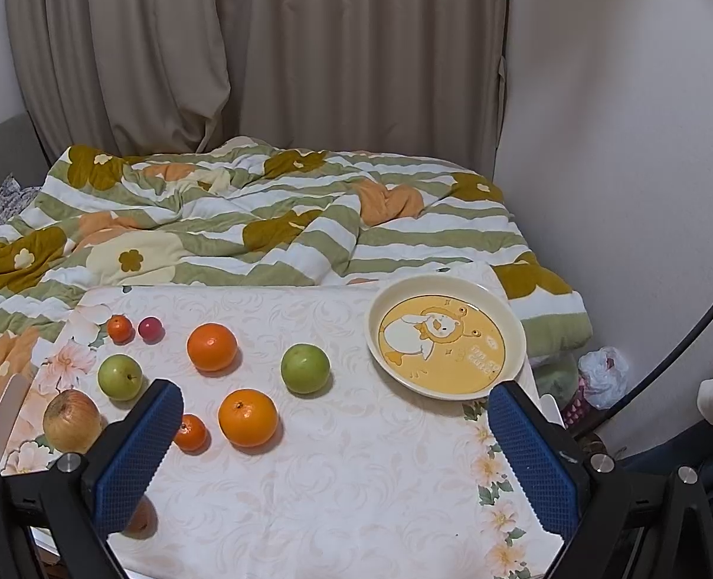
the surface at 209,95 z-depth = 115 cm
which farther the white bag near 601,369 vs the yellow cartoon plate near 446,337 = the white bag
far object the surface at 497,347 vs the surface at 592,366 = the surface at 592,366
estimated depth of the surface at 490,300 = 47 cm
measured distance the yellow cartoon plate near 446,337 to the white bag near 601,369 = 58 cm
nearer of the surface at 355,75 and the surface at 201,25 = the surface at 201,25
